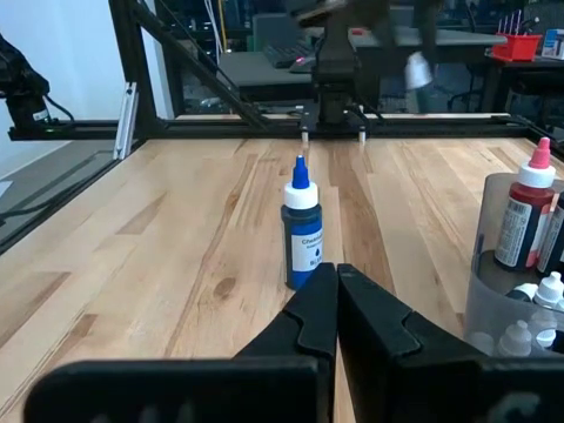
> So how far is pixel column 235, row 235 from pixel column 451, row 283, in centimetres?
23.0 cm
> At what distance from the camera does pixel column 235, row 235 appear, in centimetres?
43.2 cm
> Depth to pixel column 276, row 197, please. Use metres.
0.510 m
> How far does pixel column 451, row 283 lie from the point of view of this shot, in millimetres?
340 mm
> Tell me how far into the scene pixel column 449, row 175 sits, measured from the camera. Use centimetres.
55.4 cm
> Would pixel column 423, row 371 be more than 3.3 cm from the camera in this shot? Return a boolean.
true
